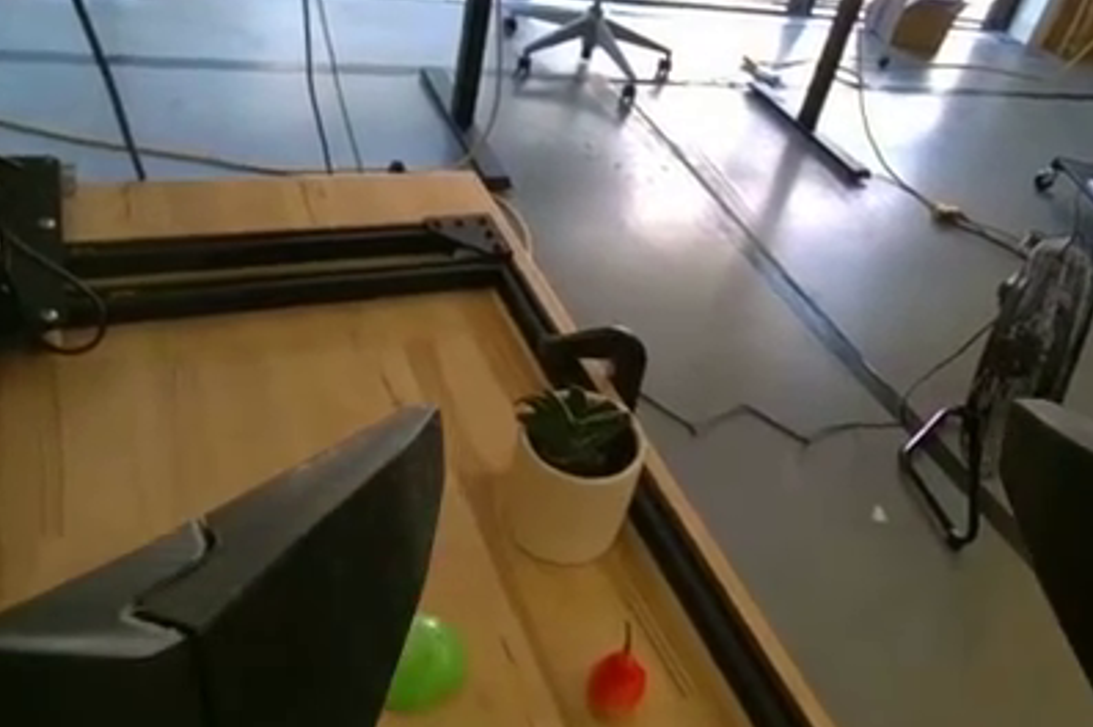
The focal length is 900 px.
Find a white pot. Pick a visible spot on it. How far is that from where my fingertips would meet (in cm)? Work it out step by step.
Where the fingertips would meet: at (742, 433), depth ≈ 10.9 cm
White pot: at (563, 505), depth ≈ 50.6 cm
Forward = object depth - fingertip depth = 50.6 - 10.9 = 39.7 cm
Right of the fingertips ≈ -6.3 cm
Down from the fingertips ≈ 10.9 cm
Straight-line distance = sqrt(forward^2 + right^2 + down^2) = sqrt(39.7^2 + (-6.3)^2 + 10.9^2) = 41.6 cm
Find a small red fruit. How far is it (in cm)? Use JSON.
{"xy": [618, 678], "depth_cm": 45.4}
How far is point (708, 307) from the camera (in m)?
2.361
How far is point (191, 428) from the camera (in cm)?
54.6
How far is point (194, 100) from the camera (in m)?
2.564
